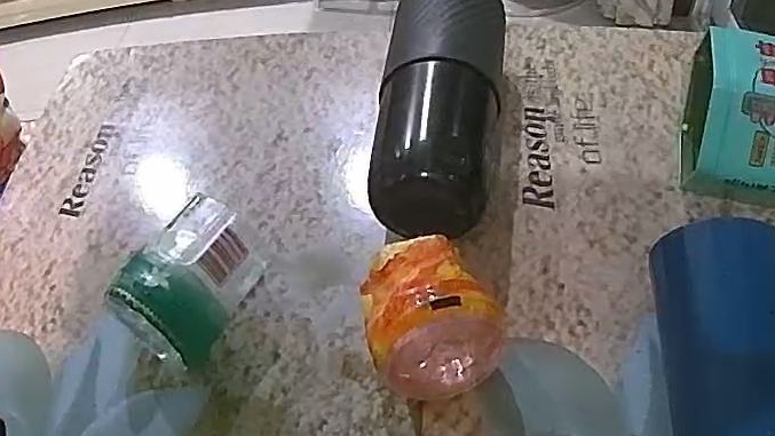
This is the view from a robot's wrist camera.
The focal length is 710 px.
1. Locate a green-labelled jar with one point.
[176, 296]
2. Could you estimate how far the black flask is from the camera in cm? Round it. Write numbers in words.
thirty-nine centimetres
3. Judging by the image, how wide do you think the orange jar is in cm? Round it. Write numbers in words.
six centimetres
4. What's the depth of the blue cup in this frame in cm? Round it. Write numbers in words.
thirty-one centimetres
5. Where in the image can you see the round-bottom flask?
round-bottom flask not visible
